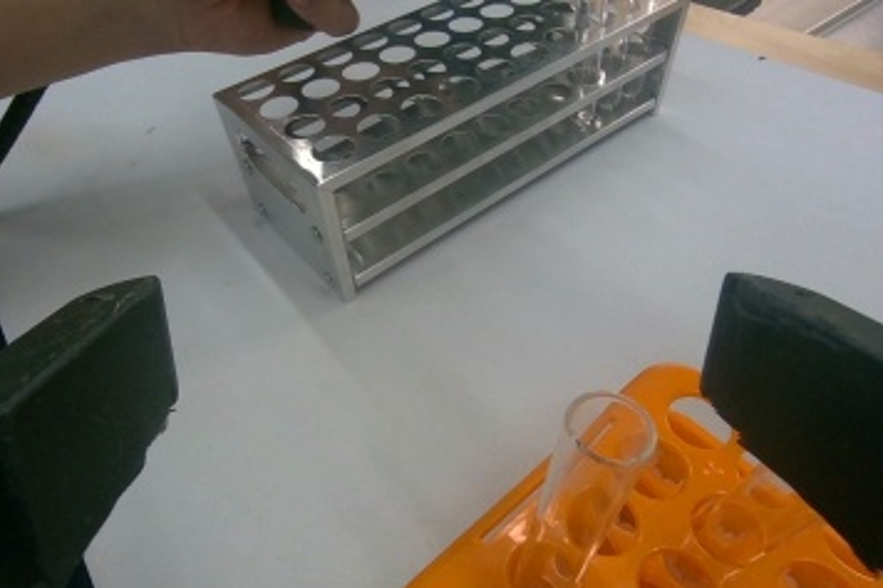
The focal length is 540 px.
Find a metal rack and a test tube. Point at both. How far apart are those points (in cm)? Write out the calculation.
Metal rack: pixel (393, 130), depth ≈ 23.1 cm
Test tube: pixel (608, 437), depth ≈ 9.9 cm
Difference across the image ≈ 10.6 cm
Depth difference = 23.1 - 9.9 = 13.2 cm
Straight-line distance = sqrt(difference across the image^2 + depth difference^2) = sqrt(10.6^2 + 13.2^2) = 16.9 cm
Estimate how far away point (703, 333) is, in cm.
23.5
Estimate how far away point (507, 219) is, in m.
0.294
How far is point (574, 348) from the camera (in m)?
0.236
